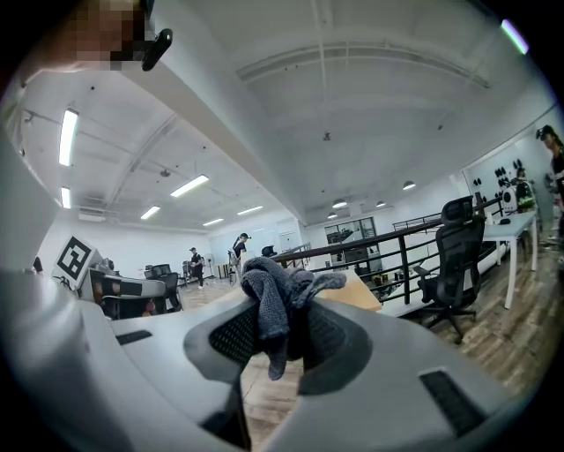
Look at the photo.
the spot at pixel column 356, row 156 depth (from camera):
372.2 cm
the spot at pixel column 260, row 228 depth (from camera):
636.9 cm
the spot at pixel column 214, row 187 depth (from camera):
440.0 cm
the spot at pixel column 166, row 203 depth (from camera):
438.4 cm
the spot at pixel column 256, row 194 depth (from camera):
573.4 cm
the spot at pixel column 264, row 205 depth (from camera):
643.3 cm
